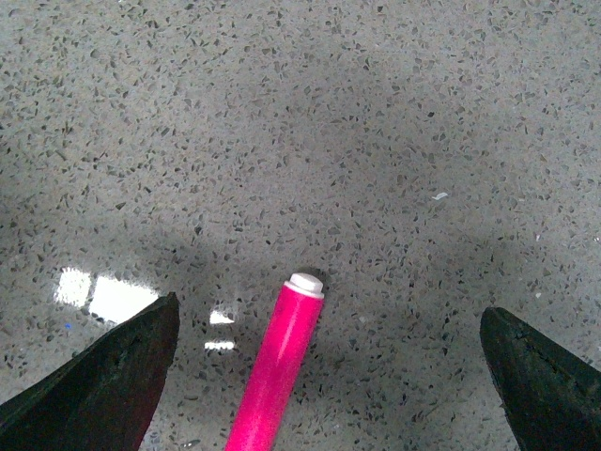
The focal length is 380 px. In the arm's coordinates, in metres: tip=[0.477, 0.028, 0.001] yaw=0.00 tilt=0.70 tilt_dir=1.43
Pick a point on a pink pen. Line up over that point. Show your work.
Pink pen: pixel (274, 373)
Going straight down, the gripper lands at: (315, 309)
Gap right in the picture ≈ -0.013 m
Gap up in the picture ≈ -0.021 m
Picture right, in the arm's axes = (cos(yaw), sin(yaw)) = (cos(0.00), sin(0.00)) = (1.000, 0.000)
Picture up, in the arm's axes = (-sin(yaw), cos(yaw)) = (0.000, 1.000)
Move = gap right · picture right + gap up · picture up = -0.013 · (1.000, 0.000) + (-0.021) · (0.000, 1.000) = (-0.013, -0.021) m
New position = tip + move = (0.477, 0.028) + (-0.013, -0.021) = (0.464, 0.007) m
Distance to move = √((-0.013)² + (-0.021)²) = 0.025 m
Lined up before moving (within 0.02 m)? 0.025 ≥ 0.02, so no
